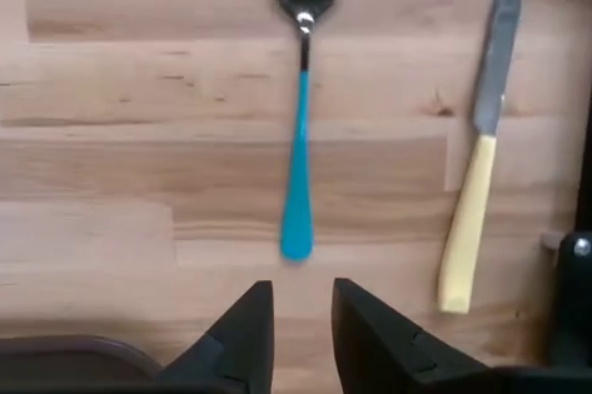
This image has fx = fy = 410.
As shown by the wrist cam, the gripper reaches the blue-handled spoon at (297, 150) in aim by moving up.
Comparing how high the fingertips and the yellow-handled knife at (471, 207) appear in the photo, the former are lower.
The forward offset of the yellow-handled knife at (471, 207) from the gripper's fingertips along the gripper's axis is 14.3 cm.
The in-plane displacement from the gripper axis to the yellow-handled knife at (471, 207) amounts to 11.7 cm right and 2.0 cm down.
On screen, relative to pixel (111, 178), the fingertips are lower.
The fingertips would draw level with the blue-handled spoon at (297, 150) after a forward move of 15.1 cm.
